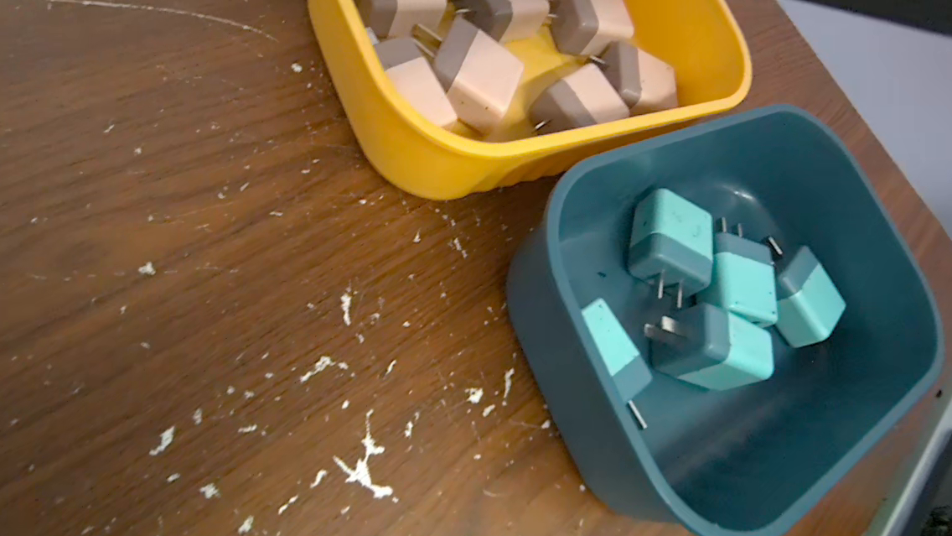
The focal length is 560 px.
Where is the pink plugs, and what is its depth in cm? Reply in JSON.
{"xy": [479, 88], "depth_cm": 29.4}
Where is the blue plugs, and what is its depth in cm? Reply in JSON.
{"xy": [715, 351], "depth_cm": 27.2}
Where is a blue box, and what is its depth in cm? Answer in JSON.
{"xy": [572, 444], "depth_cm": 25.9}
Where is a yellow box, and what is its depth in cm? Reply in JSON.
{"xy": [417, 154], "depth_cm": 24.8}
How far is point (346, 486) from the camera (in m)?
0.230
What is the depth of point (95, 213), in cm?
22.9
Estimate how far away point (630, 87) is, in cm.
34.1
